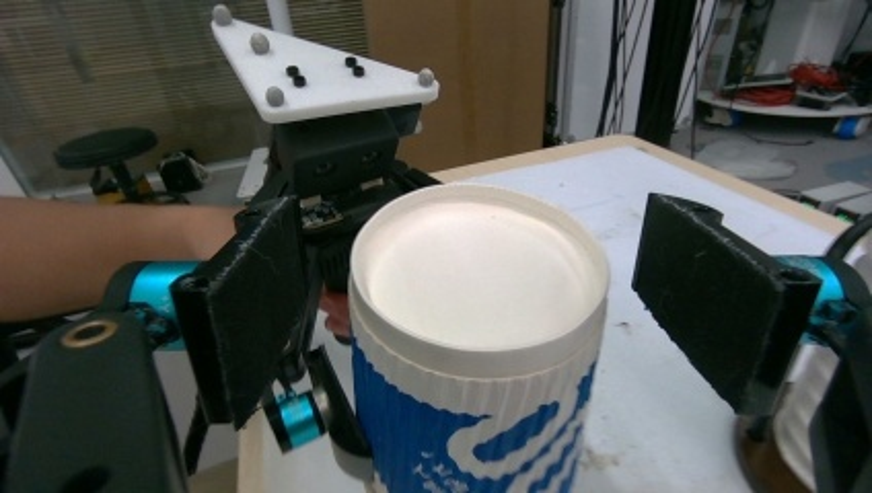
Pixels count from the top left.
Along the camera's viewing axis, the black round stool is 1.602 m out.
